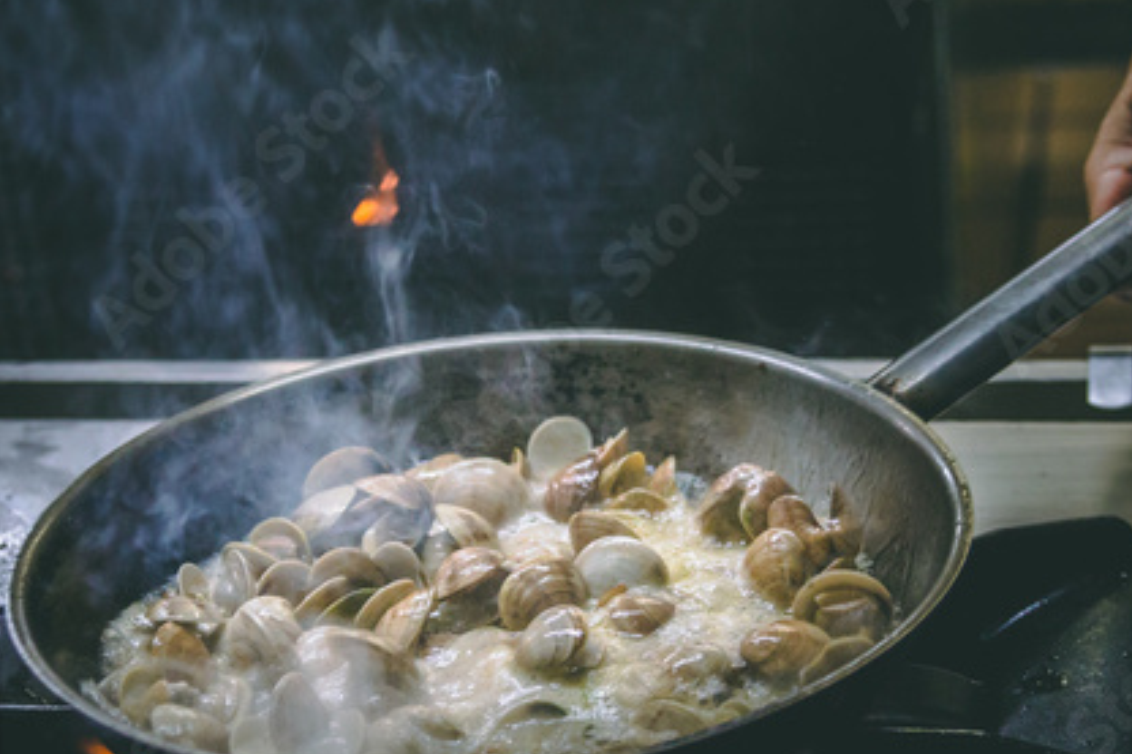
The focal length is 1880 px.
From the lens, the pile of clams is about 0.624 m away.
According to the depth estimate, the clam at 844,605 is 0.596 m from the camera.
